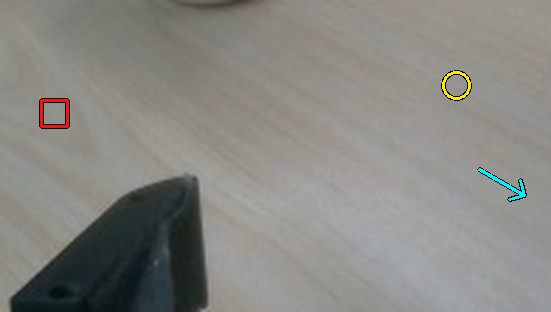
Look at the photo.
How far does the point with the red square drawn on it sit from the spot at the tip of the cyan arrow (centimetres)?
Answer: around 14.7 cm
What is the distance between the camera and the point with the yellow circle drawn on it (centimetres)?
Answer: around 16.8 cm
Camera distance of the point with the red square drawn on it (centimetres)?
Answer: around 20.7 cm
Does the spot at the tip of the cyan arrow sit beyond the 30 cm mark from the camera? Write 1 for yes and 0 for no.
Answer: 0
